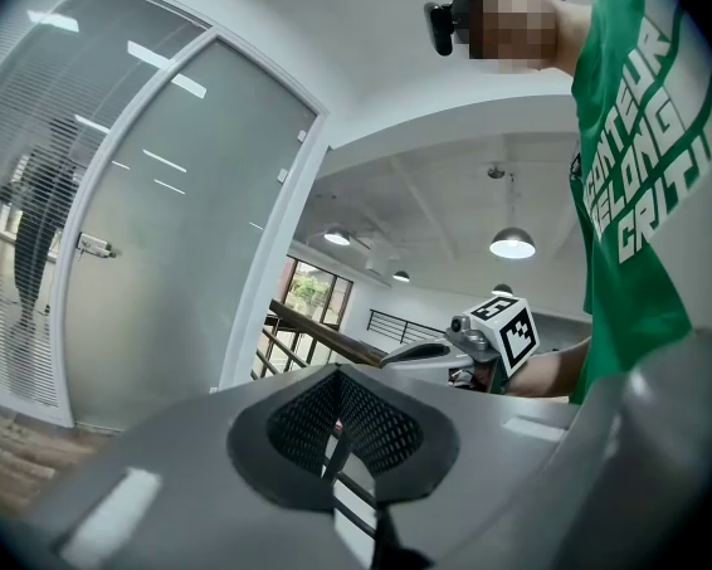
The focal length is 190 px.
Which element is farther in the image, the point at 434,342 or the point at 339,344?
the point at 339,344

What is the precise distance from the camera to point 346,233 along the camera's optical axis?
149.49 inches

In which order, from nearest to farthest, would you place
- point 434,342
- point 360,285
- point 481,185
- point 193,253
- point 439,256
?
point 434,342 → point 193,253 → point 481,185 → point 439,256 → point 360,285

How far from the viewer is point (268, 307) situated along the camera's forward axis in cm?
106.7

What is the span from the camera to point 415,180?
303.7 centimetres

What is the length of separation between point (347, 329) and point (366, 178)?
543.5 cm

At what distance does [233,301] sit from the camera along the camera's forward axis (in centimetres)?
95.1

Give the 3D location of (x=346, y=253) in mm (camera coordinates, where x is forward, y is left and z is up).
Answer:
(5759, 284, 967)

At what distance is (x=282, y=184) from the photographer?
3.387ft

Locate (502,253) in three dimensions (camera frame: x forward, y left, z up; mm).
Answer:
(2128, -1889, 376)

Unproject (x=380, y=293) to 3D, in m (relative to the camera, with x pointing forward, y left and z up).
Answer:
(7.161, -0.925, -0.334)

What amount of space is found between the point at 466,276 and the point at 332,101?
5.740 meters

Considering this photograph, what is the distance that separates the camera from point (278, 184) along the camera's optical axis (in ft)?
3.335

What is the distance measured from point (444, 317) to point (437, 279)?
1223mm

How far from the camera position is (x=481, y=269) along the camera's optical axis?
5223 mm

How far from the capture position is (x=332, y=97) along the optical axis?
108.3 centimetres

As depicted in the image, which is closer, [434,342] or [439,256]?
[434,342]

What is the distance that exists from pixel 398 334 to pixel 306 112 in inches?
256.66

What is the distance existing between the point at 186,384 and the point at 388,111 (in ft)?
7.040

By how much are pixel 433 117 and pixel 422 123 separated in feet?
0.254

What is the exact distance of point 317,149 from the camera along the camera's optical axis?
43.61 inches

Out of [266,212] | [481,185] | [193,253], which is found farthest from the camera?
[481,185]

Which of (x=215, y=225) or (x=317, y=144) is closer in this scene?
(x=215, y=225)
